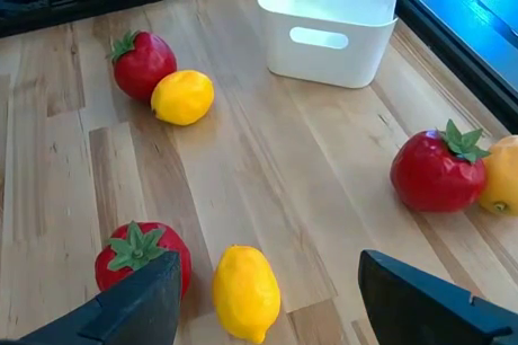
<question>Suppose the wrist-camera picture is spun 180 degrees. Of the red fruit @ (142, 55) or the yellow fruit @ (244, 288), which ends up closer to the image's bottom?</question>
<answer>The red fruit</answer>
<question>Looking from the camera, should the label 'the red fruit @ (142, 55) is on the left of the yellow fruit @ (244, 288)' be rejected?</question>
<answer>No</answer>
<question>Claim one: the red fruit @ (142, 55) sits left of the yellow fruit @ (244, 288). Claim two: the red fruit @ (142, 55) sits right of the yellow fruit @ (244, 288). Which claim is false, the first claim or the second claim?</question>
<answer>The second claim</answer>
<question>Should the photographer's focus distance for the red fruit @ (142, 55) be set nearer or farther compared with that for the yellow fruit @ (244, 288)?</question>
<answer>Farther</answer>
